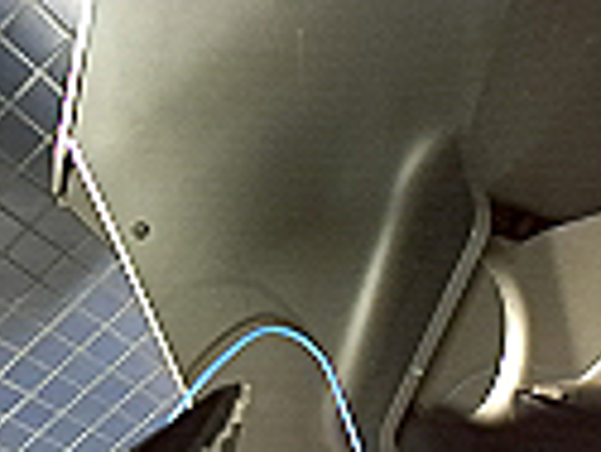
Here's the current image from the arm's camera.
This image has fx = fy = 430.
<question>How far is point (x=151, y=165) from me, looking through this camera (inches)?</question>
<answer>The depth is 9.0 in.</answer>
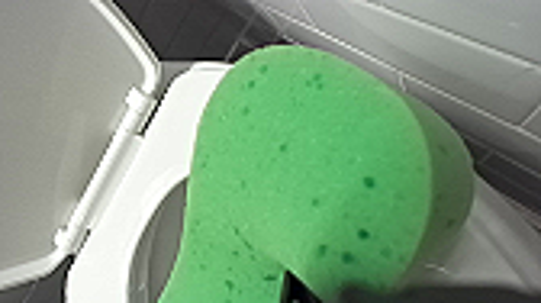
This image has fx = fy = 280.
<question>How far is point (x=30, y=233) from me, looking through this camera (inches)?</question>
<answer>The depth is 12.1 in.</answer>
